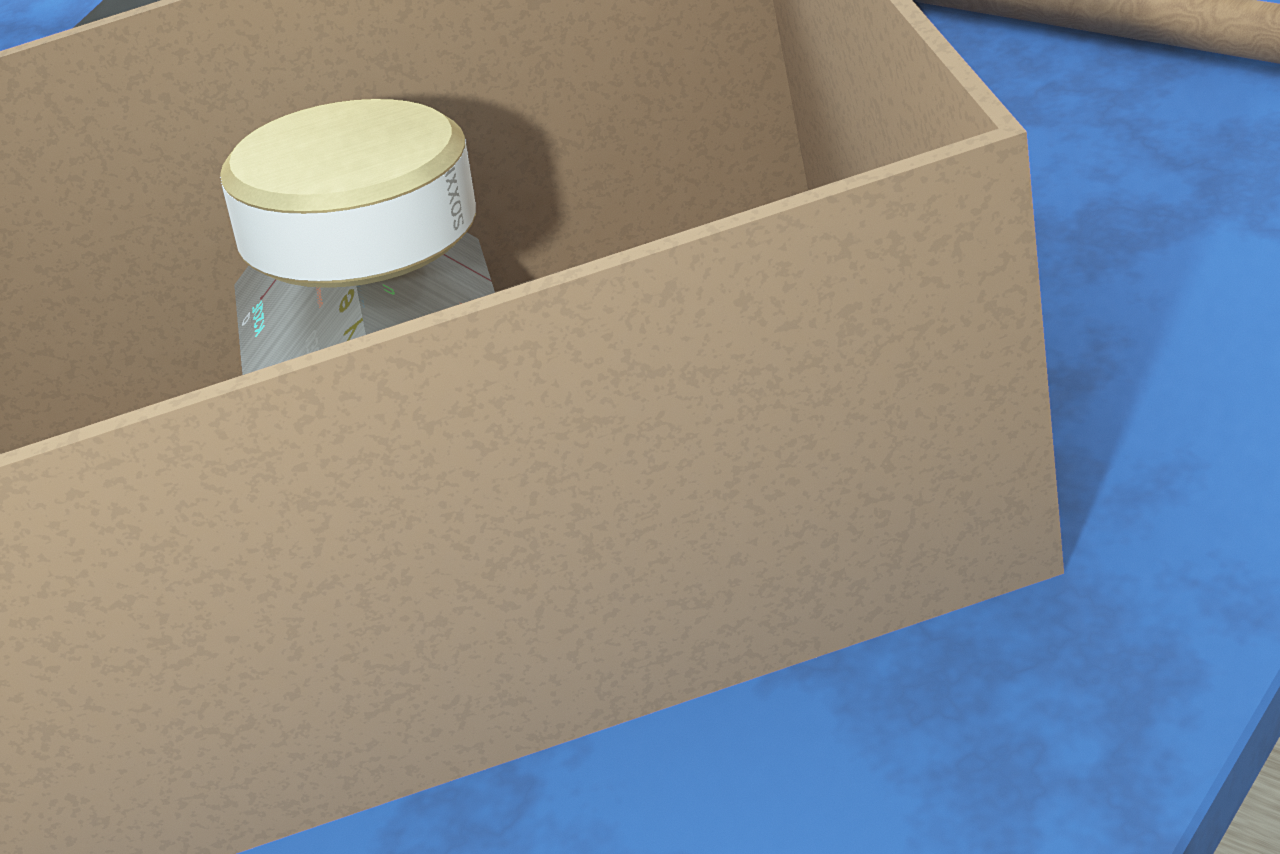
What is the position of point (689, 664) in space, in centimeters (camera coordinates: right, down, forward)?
(1.6, 7.5, 54.3)

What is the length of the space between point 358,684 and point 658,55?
1.004 ft

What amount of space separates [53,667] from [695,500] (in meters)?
0.189

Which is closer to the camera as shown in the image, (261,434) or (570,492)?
(261,434)

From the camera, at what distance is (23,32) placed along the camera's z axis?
1082 mm

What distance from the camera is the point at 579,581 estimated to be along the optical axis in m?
0.510

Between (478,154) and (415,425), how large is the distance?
0.267 m

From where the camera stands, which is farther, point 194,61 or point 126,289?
point 126,289

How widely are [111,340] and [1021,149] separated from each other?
0.418 meters

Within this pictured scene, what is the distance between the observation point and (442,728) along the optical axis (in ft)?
1.752

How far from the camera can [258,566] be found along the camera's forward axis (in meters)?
0.478

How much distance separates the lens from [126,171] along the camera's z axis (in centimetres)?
67.2

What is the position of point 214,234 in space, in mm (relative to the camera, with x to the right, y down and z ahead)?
(-174, -79, 698)

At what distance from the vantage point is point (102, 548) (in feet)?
1.514

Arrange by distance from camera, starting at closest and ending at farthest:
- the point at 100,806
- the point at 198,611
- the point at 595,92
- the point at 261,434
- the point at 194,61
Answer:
the point at 261,434, the point at 198,611, the point at 100,806, the point at 194,61, the point at 595,92

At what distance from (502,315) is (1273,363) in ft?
1.015

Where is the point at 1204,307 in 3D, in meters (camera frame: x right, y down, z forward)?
(0.212, -0.045, 0.641)

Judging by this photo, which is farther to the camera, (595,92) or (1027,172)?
(595,92)

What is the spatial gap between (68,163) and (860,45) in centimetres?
31.1

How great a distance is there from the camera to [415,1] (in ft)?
2.158

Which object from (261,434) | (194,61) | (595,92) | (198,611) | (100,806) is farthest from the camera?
(595,92)

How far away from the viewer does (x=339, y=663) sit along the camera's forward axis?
1.664 ft

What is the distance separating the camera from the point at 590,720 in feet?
1.797
